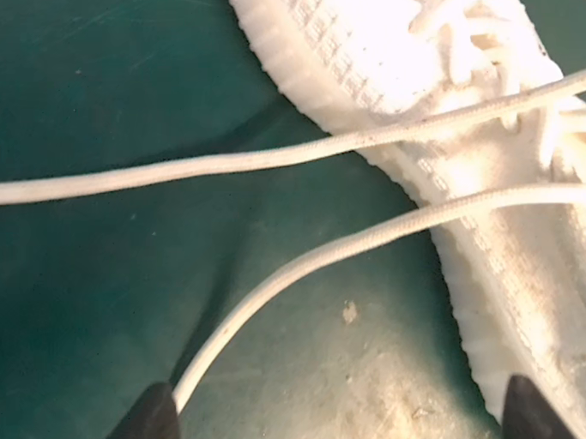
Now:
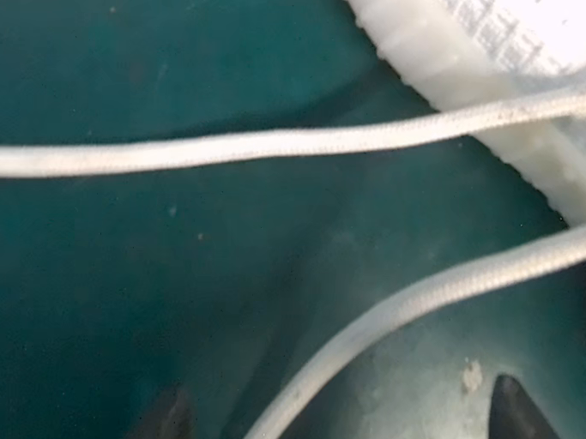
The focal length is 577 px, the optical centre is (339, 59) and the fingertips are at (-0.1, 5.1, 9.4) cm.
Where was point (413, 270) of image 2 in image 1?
[306, 244]
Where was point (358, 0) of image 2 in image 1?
[262, 53]
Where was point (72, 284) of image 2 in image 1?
[66, 272]
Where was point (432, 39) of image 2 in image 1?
[314, 85]
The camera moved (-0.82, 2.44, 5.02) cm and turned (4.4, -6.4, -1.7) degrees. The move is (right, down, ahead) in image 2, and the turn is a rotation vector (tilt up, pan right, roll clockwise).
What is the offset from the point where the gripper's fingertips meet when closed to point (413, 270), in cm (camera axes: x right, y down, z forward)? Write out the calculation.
Same point in image 1: (306, 244)
Lens distortion: small
Corrected for the turn = (306, 244) rotated by (-4.4, 6.4, 1.7) degrees = (364, 294)
Parallax in x = 364 - 413 = -49 px
Pixels from centre = 364 - 339 = 25 px
Depth = (focal length * move right - pixels from centre * move ahead) / parallax = (577 * (-0.82) - 25 * 5.02) / (-49) = (-473.14 - 125.5) / (-49) = -598.64 / (-49) = 12.2 cm
Right of the camera: about 1.6 cm
Down from the camera: about 4.2 cm
Offset = (right, down, depth) - fingertips = (1.6, 4.2, 12.2) - (-0.1, 5.1, 9.4) = (1.7, -0.9, 2.8) cm
Between the fingers? no
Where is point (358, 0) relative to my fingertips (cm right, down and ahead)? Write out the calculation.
Same point in image 1: (262, 53)
Lens distortion: small
Corrected for the turn = (262, 53) rotated by (-4.4, 6.4, 1.7) degrees = (326, 96)
Parallax in y = 96 - 0 = 96 px
Pixels from centre = 96 - 59 = 37 px
Depth = (focal length * move down - pixels from centre * move ahead) / parallax = (577 * 2.44 - 37 * 5.02) / 96 = (1407.88 - 185.74) / 96 = 1222.14 / 96 = 12.7 cm
Right of the camera = (x - centre x) * depth / focal length = (358 - 339) * 12.7 / 577 = 0.4 cm
Down from the camera = (y - centre y) * depth / focal length = (0 - 59) * 12.7 / 577 = -1.3 cm
Offset = (right, down, depth) - fingertips = (0.4, -1.3, 12.7) - (-0.1, 5.1, 9.4) = (0.5, -6.4, 3.3) cm
Between the fingers? no
